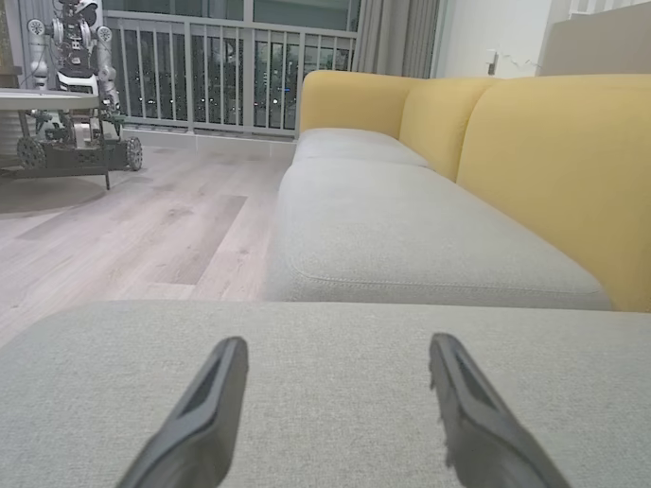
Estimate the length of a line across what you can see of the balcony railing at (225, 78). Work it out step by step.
True size ~ 83.0 cm
Endpoints: (221, 130), (231, 20)
Size in pixels = sqrt((231 - 221)**2 + (130 - 20)**2) = 110 px
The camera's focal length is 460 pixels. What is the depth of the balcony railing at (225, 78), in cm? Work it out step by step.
Depth = focal length * true size / size in pixels = 460 * 83.0 / 110 = 347.1 cm
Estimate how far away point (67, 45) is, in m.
2.457
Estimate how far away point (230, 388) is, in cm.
8.8
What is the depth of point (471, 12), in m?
2.602
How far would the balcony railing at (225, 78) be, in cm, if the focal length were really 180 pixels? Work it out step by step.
Depth = focal length * true size / size in pixels = 180 * 83.0 / 110 = 135.8 cm
